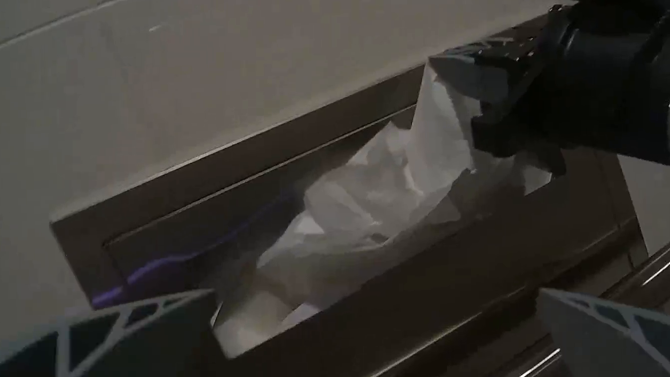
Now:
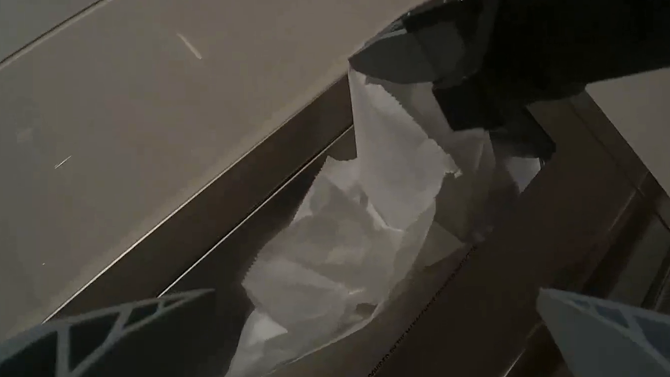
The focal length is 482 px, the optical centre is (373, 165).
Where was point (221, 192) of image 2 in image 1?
[308, 122]
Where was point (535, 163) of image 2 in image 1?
[547, 176]
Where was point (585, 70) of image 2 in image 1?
[577, 137]
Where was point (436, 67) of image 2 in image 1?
[485, 94]
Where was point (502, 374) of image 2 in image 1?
[457, 319]
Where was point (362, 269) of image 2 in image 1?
[388, 210]
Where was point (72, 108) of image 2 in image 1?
[222, 27]
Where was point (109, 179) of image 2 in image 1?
[234, 87]
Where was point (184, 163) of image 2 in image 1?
[289, 93]
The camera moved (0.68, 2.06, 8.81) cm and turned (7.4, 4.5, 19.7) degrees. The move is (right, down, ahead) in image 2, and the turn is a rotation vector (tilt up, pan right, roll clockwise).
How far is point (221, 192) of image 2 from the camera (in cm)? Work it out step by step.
In image 1: (308, 122)
Lens distortion: small
Without the rotation = (308, 122) rotated by (-7.4, -4.5, -19.7) degrees = (269, 214)
Parallax in x = 269 - 221 = 48 px
Pixels from centre = 269 - 373 = -104 px
Depth = (focal length * move right - pixels from centre * move ahead) / parallax = (482 * 0.68 - (-104) * 8.81) / 48 = (327.76 - (-916.24)) / 48 = 1244 / 48 = 25.9 cm
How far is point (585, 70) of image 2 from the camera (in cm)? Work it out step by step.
In image 1: (577, 137)
Lens distortion: small
Without the rotation = (577, 137) rotated by (-7.4, -4.5, -19.7) degrees = (523, 140)
Parallax in y = 140 - 70 = 70 px
Pixels from centre = 140 - 165 = -25 px
Depth = (focal length * move down - pixels from centre * move ahead) / parallax = (482 * 2.06 - (-25) * 8.81) / 70 = (992.92 - (-220.25)) / 70 = 1213.17 / 70 = 17.3 cm
